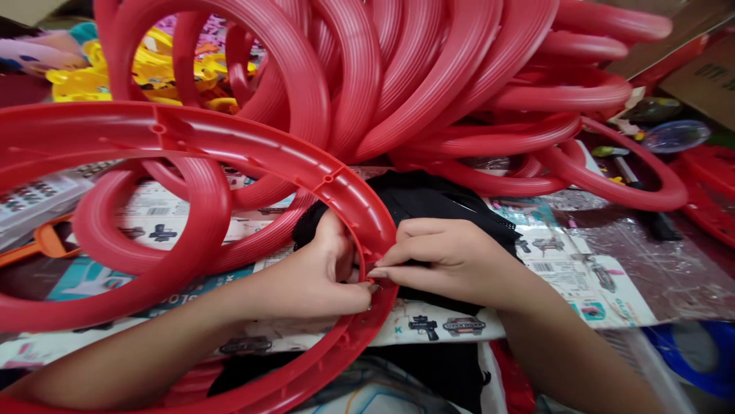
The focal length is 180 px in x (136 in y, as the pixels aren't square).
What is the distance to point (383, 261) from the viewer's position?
0.14 m

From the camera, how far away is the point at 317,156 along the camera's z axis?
0.14 metres

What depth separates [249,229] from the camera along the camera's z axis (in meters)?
0.25

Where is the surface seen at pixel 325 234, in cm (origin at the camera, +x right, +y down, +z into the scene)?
(-3.6, 2.8, 14.3)

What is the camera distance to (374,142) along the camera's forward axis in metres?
0.20

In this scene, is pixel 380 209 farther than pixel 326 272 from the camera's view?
Yes

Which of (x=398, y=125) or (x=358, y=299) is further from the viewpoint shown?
(x=398, y=125)

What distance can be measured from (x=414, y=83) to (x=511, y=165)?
273 mm

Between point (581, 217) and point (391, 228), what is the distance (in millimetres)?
348

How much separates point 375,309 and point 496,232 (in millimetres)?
192

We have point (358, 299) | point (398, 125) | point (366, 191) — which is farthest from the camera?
point (398, 125)

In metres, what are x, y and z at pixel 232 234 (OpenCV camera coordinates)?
(-0.186, 0.048, 0.247)

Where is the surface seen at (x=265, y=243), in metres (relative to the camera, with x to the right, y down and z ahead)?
(-0.129, 0.057, 0.223)

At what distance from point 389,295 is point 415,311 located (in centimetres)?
7.5

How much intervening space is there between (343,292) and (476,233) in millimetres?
102

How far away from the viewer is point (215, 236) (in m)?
0.21

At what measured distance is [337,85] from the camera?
0.19 m

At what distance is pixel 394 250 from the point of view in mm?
134

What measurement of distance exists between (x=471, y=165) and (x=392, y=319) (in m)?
0.34

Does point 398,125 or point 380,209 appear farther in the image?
point 398,125

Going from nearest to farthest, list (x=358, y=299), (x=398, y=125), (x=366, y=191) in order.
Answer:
(x=358, y=299), (x=366, y=191), (x=398, y=125)

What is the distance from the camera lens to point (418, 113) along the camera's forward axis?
0.578 ft

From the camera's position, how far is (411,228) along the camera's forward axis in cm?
14.0
